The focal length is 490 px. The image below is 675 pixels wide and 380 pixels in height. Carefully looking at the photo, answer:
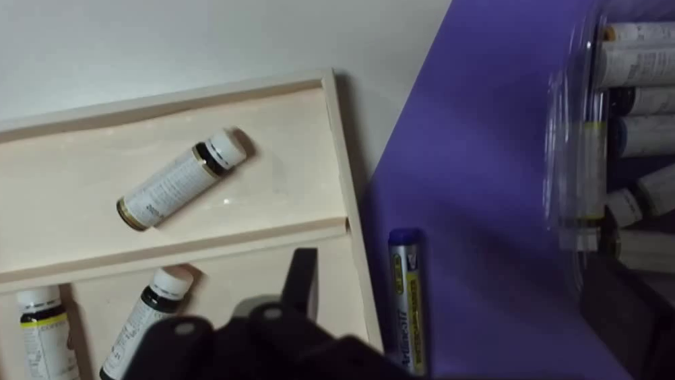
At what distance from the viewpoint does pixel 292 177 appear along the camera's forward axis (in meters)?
0.306

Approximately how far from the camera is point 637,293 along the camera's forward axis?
126 mm

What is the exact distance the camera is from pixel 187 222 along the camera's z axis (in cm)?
31.1

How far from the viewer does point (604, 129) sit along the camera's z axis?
0.269 m

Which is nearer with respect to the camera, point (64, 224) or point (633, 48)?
point (633, 48)

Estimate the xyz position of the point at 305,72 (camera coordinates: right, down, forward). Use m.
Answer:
(-0.018, -0.066, 0.284)

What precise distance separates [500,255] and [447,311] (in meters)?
0.049

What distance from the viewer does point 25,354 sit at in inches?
12.55

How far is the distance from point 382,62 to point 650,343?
21.9 centimetres

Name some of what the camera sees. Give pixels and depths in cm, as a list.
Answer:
- flat purple mat (487,137): 29.7 cm

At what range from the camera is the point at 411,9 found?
295 mm

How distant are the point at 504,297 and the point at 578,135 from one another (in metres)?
0.108

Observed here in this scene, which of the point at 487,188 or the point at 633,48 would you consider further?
the point at 487,188

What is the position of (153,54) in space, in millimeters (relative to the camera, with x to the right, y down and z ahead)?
(-109, -80, 305)

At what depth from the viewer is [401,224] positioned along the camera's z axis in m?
0.304

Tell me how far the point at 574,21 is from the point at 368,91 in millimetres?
127

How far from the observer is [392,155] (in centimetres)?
30.1
